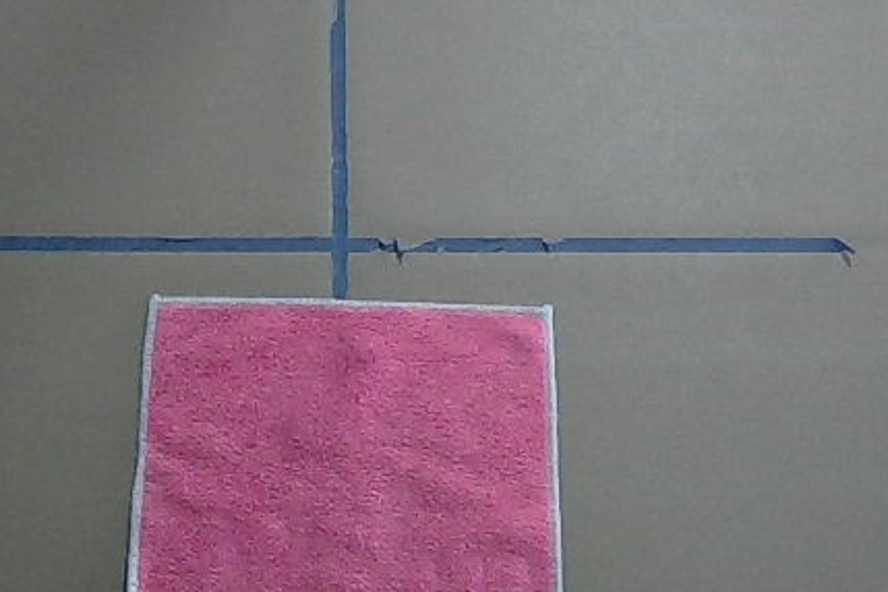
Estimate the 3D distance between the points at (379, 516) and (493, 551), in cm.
6.8
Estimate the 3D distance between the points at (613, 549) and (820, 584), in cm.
11.9
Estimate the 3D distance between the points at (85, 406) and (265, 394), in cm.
10.8
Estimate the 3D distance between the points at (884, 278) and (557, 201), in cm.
20.7
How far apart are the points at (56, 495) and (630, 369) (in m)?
0.347
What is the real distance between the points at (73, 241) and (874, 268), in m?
0.496
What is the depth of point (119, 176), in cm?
91.3
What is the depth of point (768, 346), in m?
0.876
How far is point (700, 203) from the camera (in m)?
0.907
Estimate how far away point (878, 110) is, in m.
0.935
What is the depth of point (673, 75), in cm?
94.1
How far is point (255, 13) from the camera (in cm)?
95.9
